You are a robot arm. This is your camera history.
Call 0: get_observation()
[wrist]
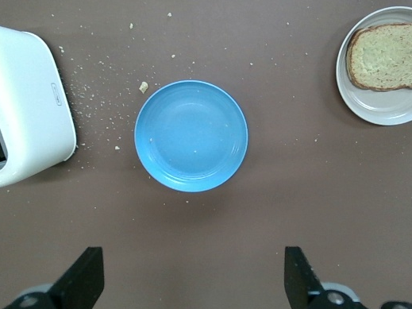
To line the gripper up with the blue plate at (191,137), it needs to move 33 mm left.
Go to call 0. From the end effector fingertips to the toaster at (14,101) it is 367 mm.
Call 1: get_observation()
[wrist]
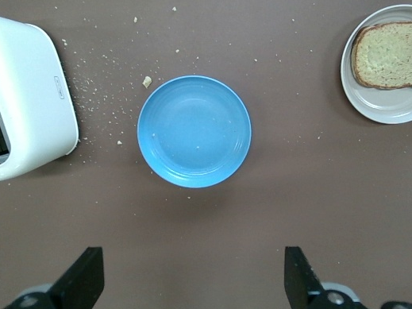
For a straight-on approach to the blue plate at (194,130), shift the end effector 26 mm left and 39 mm up.
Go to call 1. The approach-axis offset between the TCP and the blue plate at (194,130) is 395 mm.
